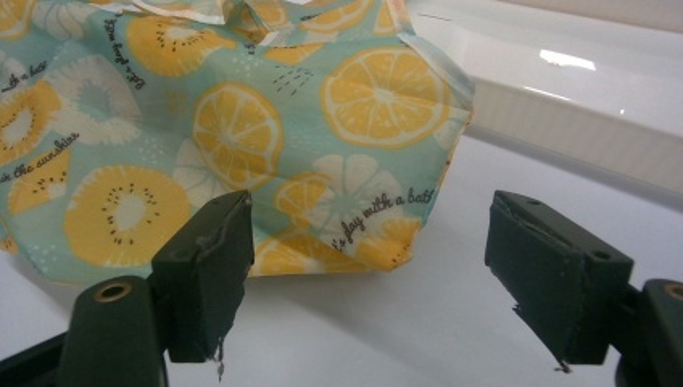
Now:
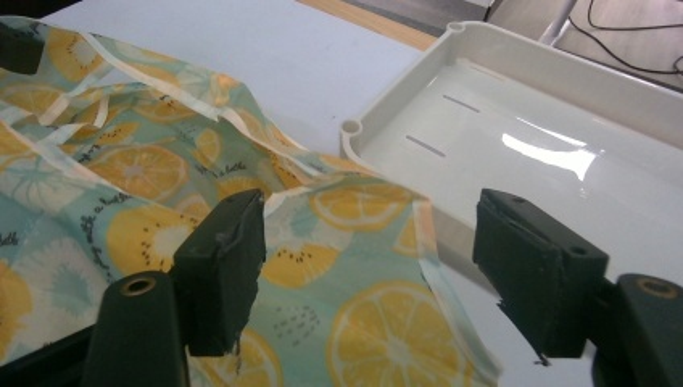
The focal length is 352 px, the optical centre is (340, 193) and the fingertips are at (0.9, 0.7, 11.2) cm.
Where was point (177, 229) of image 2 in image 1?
[187, 27]
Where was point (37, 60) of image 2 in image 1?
out of view
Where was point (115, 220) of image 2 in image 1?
[132, 21]
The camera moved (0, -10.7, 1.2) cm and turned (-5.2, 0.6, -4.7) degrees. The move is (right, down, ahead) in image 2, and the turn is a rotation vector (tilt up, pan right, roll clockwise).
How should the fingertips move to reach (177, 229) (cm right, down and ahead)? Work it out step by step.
Same point in image 1: (187, 27)
Lens distortion: small
Corrected for the turn = (187, 27) rotated by (5.2, -0.6, 4.7) degrees = (191, -28)
Disparity in y = -28 - 229 = -257 px
Pixels from centre = -28 - 193 = -221 px
Depth = (focal length * move down - pixels from centre * move ahead) / disparity = (352 * (-10.7) - (-221) * 1.2) / (-257) = (-3766.4 - (-265.2)) / (-257) = -3501.2 / (-257) = 13.6 cm
Right of the camera = (x - centre x) * depth / focal length = (177 - 340) * 13.6 / 352 = -6.3 cm
Down from the camera = (y - centre y) * depth / focal length = (229 - 193) * 13.6 / 352 = 1.4 cm
Offset = (right, down, depth) - fingertips = (-6.3, 1.4, 13.6) - (0.9, 0.7, 11.2) = (-7.2, 0.7, 2.4) cm
Is that point where the fingertips would close? no
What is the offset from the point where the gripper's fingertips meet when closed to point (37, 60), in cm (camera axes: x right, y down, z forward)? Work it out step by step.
Same point in image 1: out of view, so can't triangulate
Estimated depth: about 21.3 cm
Right of the camera: about -18.5 cm
Down from the camera: about -8.1 cm
Offset = (right, down, depth) - fingertips = (-18.5, -8.1, 21.3) - (0.9, 0.7, 11.2) = (-19.4, -8.8, 10.1) cm
Is that point where the fingertips would close? no
